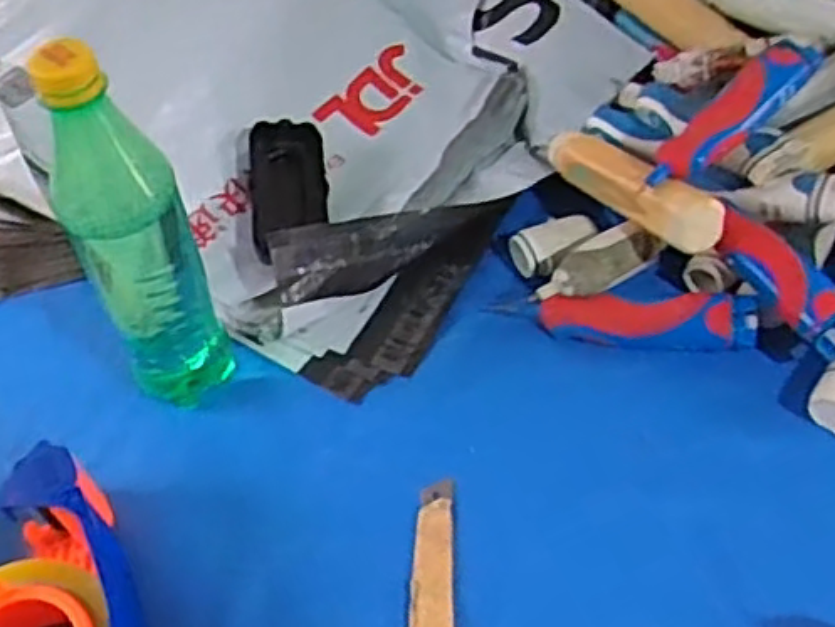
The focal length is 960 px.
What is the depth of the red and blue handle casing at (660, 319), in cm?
58.6
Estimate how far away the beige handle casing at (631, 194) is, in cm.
61.3
